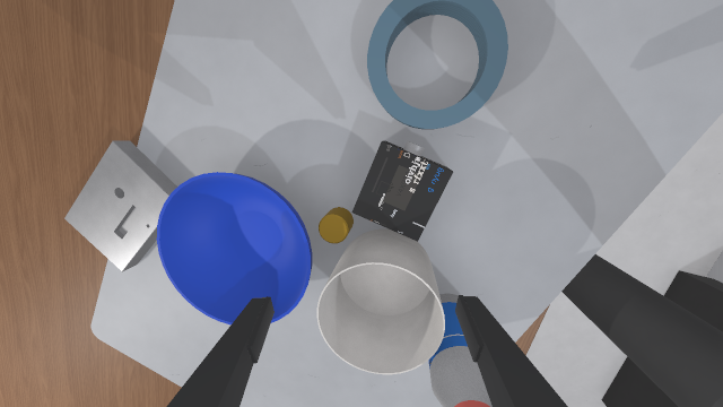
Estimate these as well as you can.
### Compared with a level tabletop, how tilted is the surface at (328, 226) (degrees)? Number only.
0

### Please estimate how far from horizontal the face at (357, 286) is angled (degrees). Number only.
0

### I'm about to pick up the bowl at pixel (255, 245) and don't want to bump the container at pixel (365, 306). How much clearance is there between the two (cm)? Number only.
2

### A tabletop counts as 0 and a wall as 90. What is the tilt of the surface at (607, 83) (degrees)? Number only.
0

